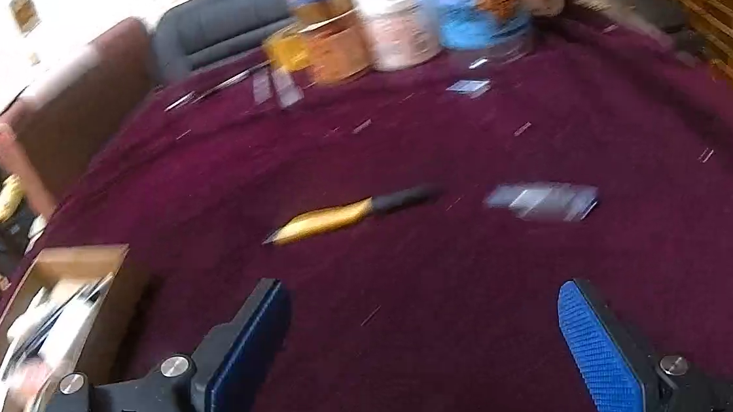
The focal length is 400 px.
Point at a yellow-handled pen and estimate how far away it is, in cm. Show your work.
Location: (318, 221)
Edge pixels: (271, 234), (438, 190)
Size in the image = sqrt((438 - 271)**2 + (234 - 190)**2) = 173 px
True size ~ 12.6 cm
Depth = focal length * true size / size in the image = 400 * 12.6 / 173 = 29.1 cm
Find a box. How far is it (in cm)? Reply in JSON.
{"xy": [100, 339], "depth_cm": 20.8}
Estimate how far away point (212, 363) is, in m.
0.071
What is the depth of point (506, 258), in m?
0.228
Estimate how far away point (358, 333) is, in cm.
21.1
